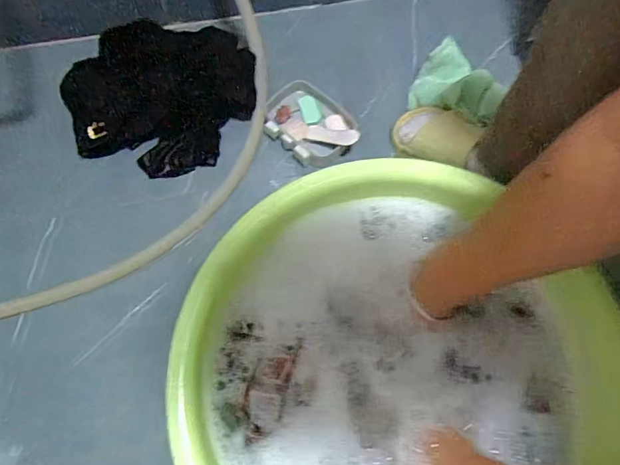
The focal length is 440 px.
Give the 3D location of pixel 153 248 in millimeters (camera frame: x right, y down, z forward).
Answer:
(-208, 21, 580)

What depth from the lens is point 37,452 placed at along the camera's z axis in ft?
1.577

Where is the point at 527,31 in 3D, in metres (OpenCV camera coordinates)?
(0.346, -0.319, 0.693)

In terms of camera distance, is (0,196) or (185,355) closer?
(185,355)

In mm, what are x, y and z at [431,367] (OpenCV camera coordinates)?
(115, 128, 414)

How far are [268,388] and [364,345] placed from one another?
3.84 inches

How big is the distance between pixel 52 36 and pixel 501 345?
781mm

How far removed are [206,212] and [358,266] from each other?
26.0 cm

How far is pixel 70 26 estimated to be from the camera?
689 millimetres

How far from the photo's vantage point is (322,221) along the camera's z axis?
1.485 ft

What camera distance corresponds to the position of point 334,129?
2.033 ft

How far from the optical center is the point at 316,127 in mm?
628

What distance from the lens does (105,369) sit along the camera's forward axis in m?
0.526

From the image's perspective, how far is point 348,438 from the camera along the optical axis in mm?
384

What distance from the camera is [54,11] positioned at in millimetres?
664

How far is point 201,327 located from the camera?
40.9cm

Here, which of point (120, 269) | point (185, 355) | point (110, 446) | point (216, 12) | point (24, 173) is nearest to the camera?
point (185, 355)

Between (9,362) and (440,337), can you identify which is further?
(9,362)

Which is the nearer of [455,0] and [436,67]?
[436,67]

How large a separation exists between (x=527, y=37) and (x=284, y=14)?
39.2cm

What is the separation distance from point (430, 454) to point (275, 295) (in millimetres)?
194

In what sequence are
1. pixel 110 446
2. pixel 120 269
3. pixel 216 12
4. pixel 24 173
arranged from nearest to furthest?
pixel 110 446 < pixel 120 269 < pixel 24 173 < pixel 216 12

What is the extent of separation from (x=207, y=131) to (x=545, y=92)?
17.02 inches
